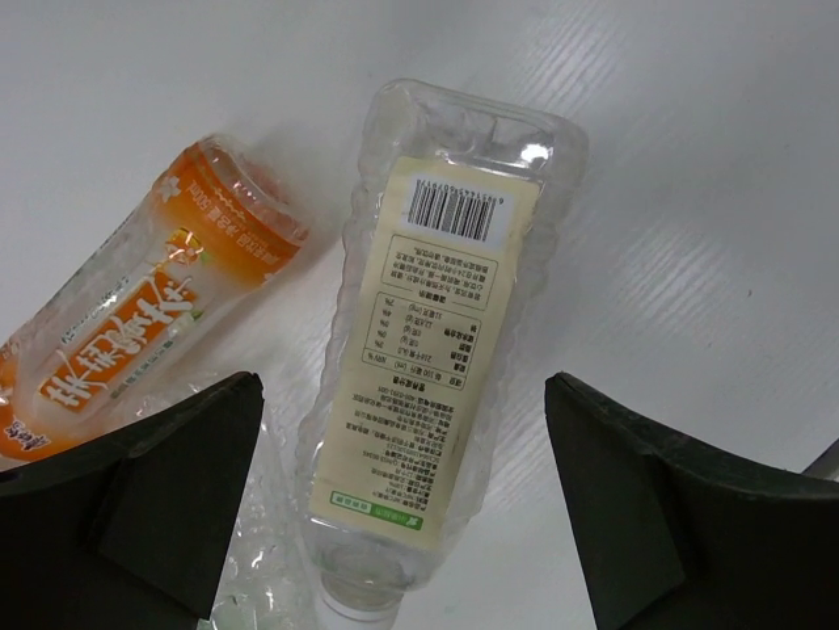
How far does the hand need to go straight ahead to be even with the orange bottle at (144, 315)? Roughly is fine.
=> 0.06 m.
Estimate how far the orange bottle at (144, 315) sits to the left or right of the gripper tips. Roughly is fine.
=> Looks like 0.11 m left.
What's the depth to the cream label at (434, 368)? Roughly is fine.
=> I'd say 0.18 m.
